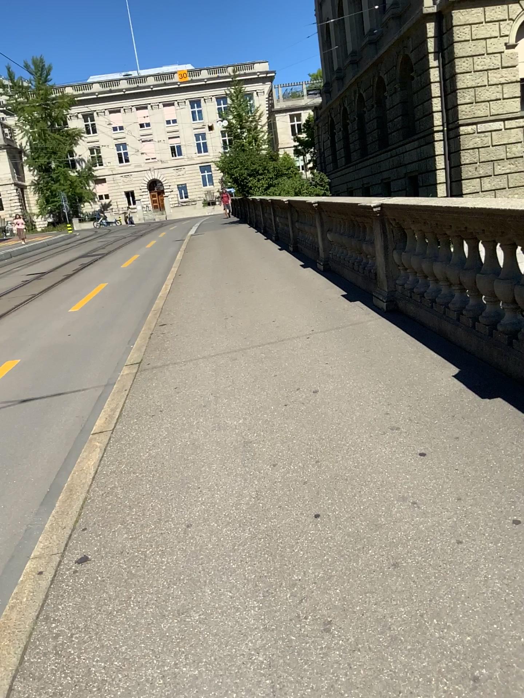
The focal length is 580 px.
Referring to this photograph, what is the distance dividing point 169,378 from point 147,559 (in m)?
2.41

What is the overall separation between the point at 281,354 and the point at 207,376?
675 millimetres

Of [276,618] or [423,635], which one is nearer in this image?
[423,635]

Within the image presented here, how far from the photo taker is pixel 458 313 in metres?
4.30

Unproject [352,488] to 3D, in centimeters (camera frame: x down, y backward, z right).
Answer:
(65, -268, 41)

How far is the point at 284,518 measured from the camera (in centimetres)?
254

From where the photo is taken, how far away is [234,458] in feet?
10.5

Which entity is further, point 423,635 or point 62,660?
point 62,660

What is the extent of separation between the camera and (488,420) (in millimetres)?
3117

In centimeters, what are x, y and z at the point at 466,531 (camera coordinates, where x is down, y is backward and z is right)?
(71, -223, 78)

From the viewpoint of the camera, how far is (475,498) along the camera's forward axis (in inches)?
95.5

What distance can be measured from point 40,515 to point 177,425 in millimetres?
986

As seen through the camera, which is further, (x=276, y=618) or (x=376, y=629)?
(x=276, y=618)

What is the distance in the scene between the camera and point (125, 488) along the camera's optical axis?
121 inches

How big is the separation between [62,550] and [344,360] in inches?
102

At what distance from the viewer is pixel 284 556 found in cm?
228

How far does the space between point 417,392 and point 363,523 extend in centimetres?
144

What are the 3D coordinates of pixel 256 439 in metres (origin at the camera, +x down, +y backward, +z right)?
(0.54, -3.39, -0.04)

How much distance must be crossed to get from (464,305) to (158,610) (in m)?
3.08

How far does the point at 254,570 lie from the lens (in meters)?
2.23

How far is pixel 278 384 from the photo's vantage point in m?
4.23
